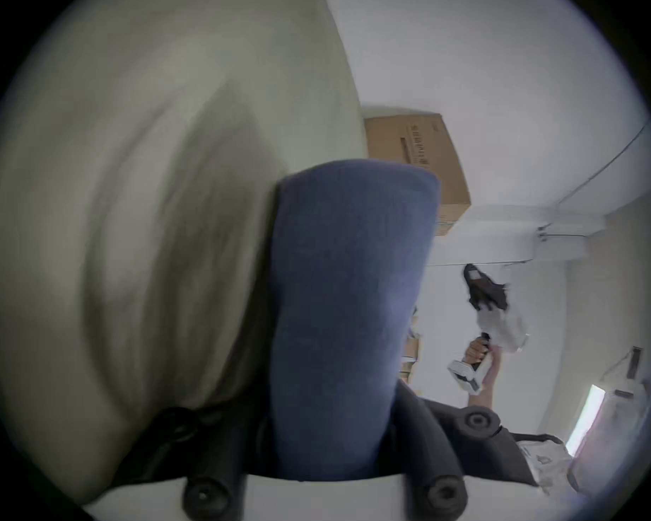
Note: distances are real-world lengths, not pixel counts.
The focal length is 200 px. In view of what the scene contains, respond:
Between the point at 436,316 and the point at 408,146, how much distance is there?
281.2 centimetres

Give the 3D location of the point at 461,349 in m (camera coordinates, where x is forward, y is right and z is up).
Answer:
(2.591, 2.219, -1.444)

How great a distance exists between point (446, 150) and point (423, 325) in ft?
9.17

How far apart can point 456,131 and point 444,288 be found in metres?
2.56

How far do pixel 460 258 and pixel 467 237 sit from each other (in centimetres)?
36.2

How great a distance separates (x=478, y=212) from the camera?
203.4 centimetres

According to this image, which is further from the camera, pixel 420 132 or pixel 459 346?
pixel 459 346

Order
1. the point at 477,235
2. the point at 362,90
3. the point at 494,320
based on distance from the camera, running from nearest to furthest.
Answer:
the point at 494,320 < the point at 362,90 < the point at 477,235

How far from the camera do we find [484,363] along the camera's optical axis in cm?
27.7

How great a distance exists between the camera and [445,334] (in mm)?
2744

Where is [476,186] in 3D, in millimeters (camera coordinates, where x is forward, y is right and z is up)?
(1578, 1529, 747)

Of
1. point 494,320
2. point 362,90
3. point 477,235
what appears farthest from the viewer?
point 477,235

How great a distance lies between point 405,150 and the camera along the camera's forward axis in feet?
2.93

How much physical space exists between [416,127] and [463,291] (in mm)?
2839

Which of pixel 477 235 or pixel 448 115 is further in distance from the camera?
pixel 477 235

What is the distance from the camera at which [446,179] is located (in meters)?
0.81

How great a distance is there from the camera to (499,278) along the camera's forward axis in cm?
250.8

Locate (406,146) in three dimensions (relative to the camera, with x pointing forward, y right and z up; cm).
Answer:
(89.5, 42.5, 59.5)

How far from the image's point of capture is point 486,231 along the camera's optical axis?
7.772 feet

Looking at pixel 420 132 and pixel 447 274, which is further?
pixel 447 274

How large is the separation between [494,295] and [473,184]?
1885mm

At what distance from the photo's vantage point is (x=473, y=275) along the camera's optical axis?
12.79 inches

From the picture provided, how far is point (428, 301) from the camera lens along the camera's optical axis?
9.636 feet
